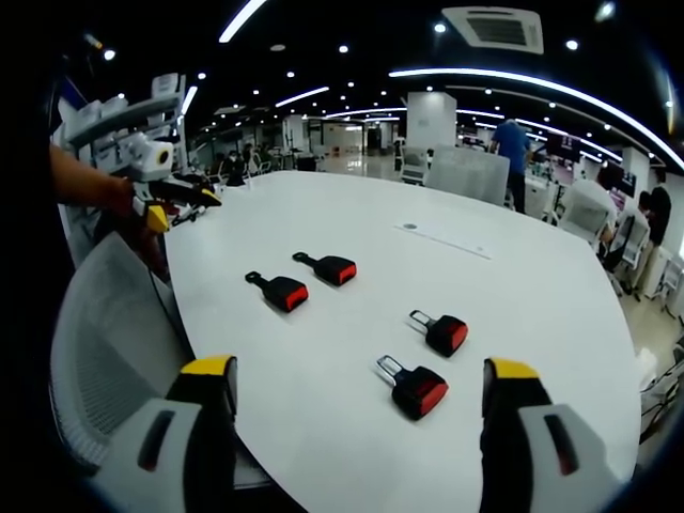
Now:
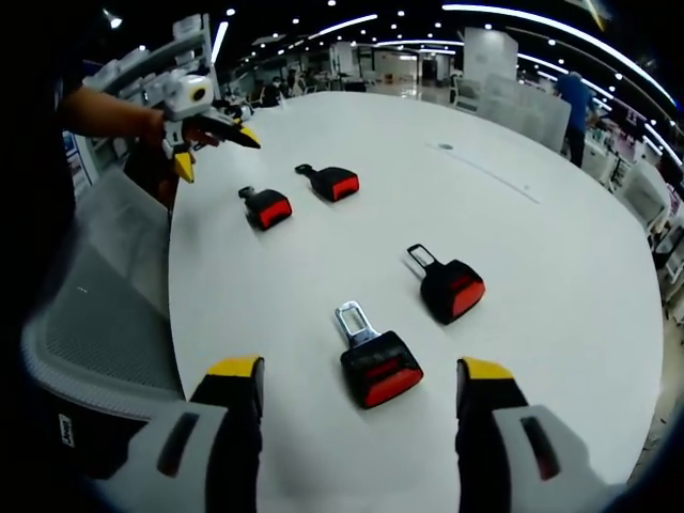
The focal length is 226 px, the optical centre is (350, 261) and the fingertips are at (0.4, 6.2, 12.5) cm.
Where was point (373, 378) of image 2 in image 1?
[422, 393]
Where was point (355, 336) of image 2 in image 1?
[396, 374]
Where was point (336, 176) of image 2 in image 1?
[337, 264]
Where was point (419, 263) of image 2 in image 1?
[420, 322]
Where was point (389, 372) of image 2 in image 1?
[430, 388]
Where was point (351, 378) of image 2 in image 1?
[401, 403]
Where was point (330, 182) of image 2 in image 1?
[334, 269]
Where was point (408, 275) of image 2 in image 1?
[413, 332]
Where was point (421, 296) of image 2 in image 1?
[427, 343]
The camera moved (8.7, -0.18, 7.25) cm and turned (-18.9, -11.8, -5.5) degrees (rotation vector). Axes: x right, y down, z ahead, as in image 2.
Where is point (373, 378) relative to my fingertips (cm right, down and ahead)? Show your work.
In image 1: (422, 393)
Lens distortion: too large to triangulate
Estimated depth ≈ 13.5 cm
Right of the camera ≈ 1.5 cm
Down from the camera ≈ 7.7 cm
Offset = (right, down, depth) − fingertips = (1.5, 7.7, 13.5) − (0.4, 6.2, 12.5) = (1.1, 1.5, 1.0) cm
Is that point where the fingertips would close? maybe
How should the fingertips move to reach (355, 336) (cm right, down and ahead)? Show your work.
In image 1: (396, 374)
Lens distortion: small
Without the rotation = (396, 374) rotated by (18.9, 11.8, 5.5) degrees = (433, 301)
Parallax in x = 433 − 355 = 78 px
Pixels from centre = 433 − 350 = 83 px
Depth = (focal length × move right − pixels from centre × move ahead) / parallax = (226 × 8.7 − 83 × 7.25) / 78 = (1966.2 − 601.75) / 78 = 1364.45 / 78 = 17.5 cm
Right of the camera ≈ 0.4 cm
Down from the camera ≈ 6.0 cm
Offset = (right, down, depth) − fingertips = (0.4, 6.0, 17.5) − (0.4, 6.2, 12.5) = (0.0, -0.2, 5.0) cm
Is that point where the fingertips would close? no
